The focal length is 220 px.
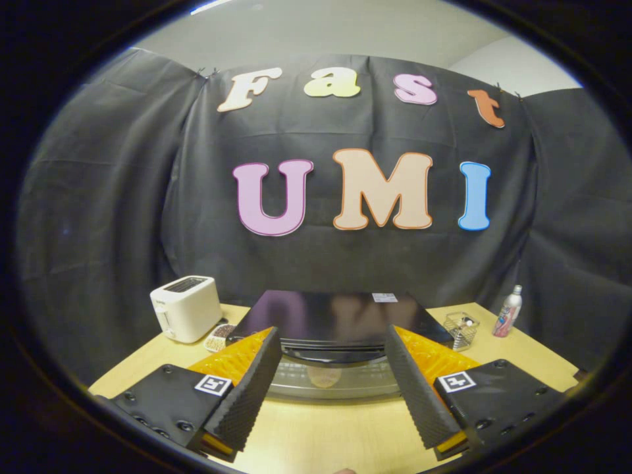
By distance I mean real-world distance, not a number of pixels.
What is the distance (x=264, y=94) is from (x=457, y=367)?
1.03 m

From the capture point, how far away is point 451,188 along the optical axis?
2.163ft

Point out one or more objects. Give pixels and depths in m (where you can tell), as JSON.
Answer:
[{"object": "small wire basket", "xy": [461, 329]}, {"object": "white slot toaster", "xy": [185, 308], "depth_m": 0.437}, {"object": "pink label", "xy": [507, 316], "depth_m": 0.387}, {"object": "small pale label", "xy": [384, 297], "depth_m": 0.408}]

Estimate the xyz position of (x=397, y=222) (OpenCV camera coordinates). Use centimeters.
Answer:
(27.2, -5.7, 69.0)

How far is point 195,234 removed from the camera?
0.76 meters

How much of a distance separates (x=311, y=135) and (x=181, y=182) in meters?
0.56

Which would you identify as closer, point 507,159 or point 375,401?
point 375,401

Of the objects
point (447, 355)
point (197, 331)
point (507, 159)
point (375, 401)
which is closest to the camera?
point (447, 355)

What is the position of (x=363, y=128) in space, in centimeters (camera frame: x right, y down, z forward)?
(16.1, -45.2, 67.0)

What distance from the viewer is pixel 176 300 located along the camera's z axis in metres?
0.42

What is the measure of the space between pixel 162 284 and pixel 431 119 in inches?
53.82

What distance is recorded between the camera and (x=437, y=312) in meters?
0.67

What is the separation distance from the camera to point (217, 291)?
78.0cm

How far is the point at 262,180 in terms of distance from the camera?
72.3 cm

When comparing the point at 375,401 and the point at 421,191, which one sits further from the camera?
the point at 421,191

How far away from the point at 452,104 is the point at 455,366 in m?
1.05

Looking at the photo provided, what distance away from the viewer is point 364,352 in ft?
0.75

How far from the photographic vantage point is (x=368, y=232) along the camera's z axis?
70.3 cm
